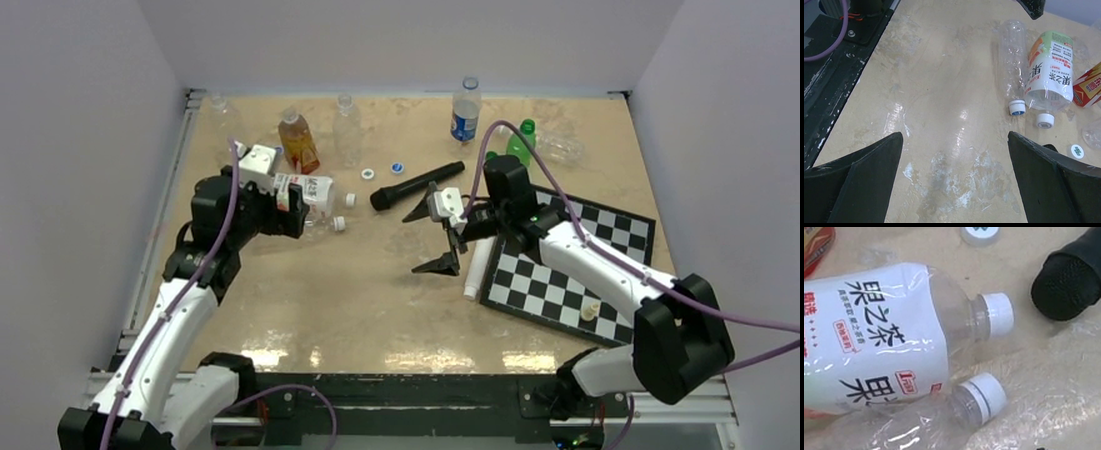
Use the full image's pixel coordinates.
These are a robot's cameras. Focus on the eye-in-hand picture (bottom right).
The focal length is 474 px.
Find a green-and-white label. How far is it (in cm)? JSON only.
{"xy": [804, 345], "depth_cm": 27.1}
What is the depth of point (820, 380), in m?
0.27
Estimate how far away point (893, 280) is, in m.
0.29
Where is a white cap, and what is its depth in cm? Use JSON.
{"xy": [997, 311], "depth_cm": 30.9}
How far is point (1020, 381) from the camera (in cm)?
35.1
